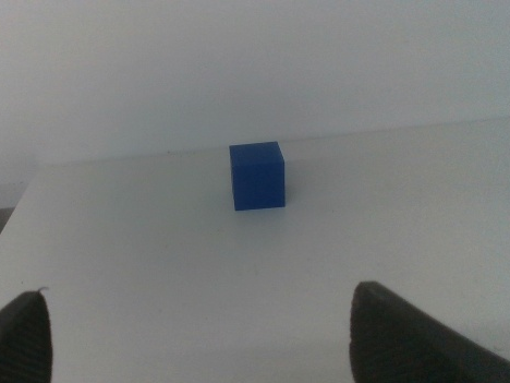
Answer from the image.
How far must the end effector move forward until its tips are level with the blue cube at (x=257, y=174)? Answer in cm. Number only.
36.2
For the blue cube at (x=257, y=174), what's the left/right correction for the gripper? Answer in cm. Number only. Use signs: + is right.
7.0
